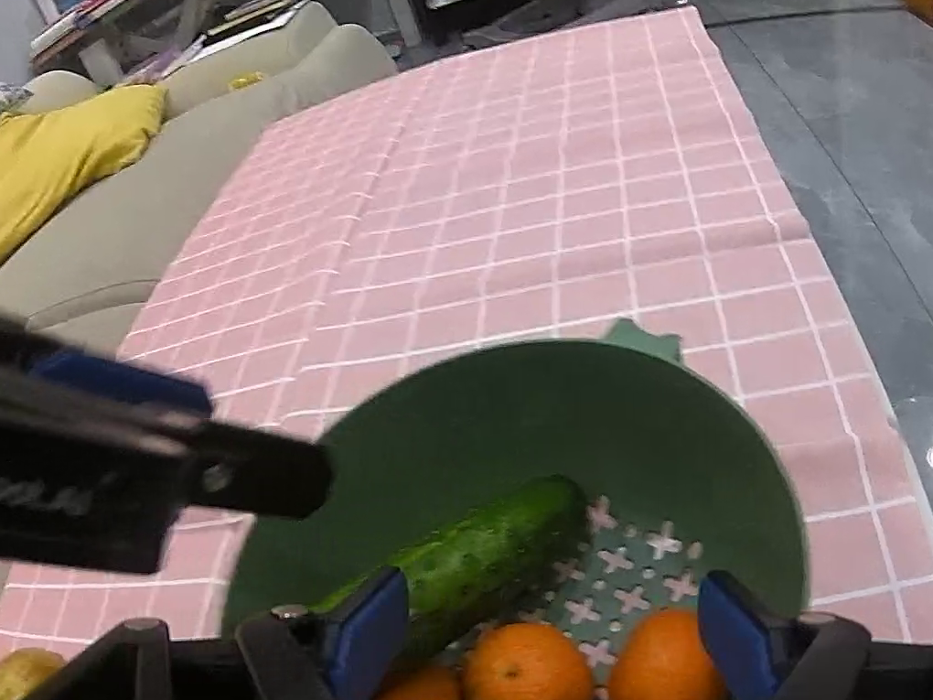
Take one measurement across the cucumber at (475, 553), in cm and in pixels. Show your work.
Real size ≈ 3.9 cm
Opposite edges: (455, 522), (509, 607)
Apparent size = √((509 - 455)² + (607 - 522)²) = 101 px
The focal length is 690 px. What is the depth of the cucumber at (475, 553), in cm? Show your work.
Depth = focal length · real size / apparent size = 690 · 3.9 / 101 = 26.6 cm
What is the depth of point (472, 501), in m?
0.303
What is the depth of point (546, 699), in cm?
21.7
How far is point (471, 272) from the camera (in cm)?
45.8
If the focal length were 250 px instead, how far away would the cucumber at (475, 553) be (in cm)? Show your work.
Depth = focal length · real size / apparent size = 250 · 3.9 / 101 = 9.7 cm
